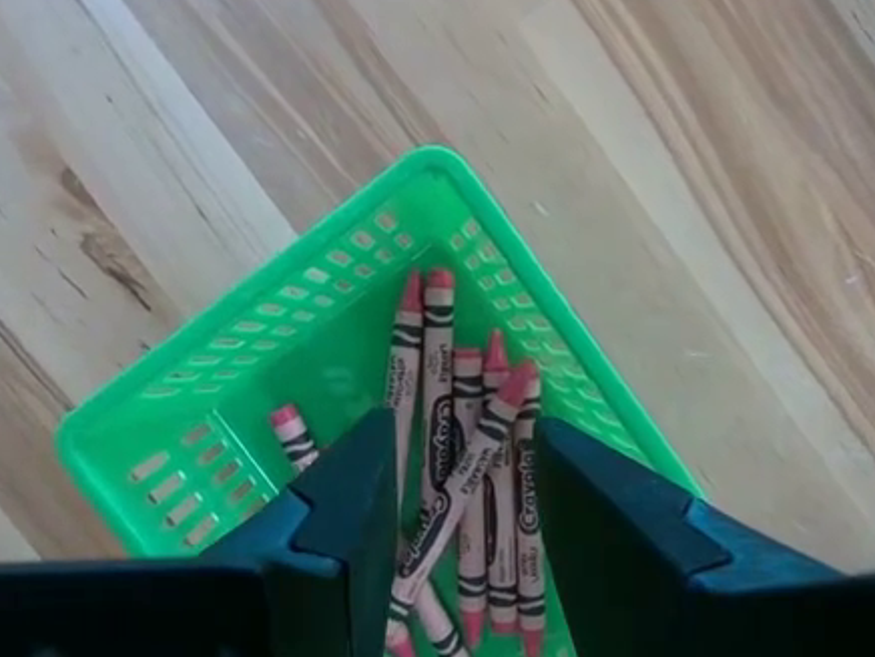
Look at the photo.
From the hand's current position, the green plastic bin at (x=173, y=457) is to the left.
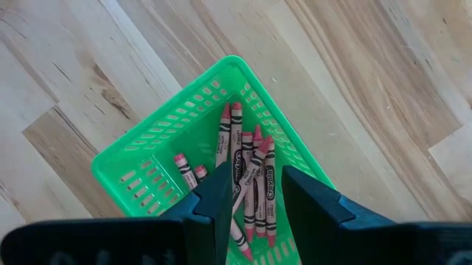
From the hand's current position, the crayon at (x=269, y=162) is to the right.
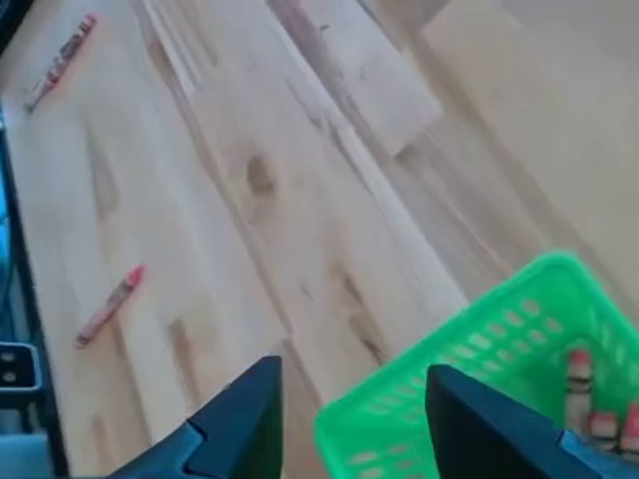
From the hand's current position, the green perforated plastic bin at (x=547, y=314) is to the right.
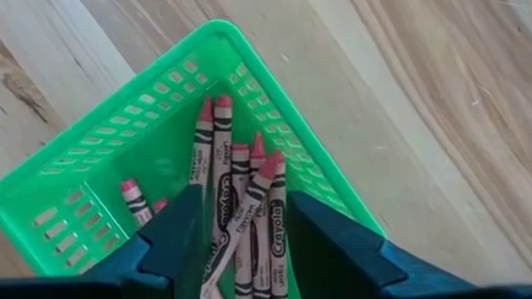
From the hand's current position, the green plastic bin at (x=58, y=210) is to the left.
